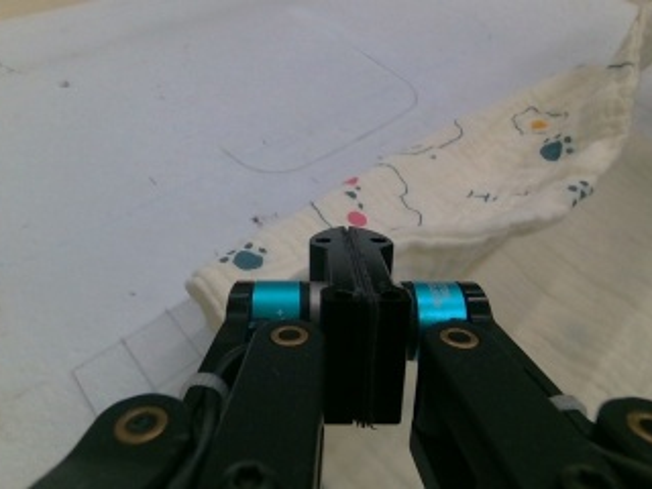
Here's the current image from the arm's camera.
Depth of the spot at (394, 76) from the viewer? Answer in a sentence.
The distance from the camera to the spot at (394, 76) is 318 mm.
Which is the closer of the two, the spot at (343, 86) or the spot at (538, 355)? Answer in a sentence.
Looking at the spot at (343, 86) and the spot at (538, 355), what sits nearer the lens is the spot at (538, 355).
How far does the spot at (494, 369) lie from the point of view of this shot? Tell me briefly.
The depth of the spot at (494, 369) is 66 mm.
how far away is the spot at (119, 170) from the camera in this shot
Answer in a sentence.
The estimated depth of the spot at (119, 170) from the camera is 218 mm.
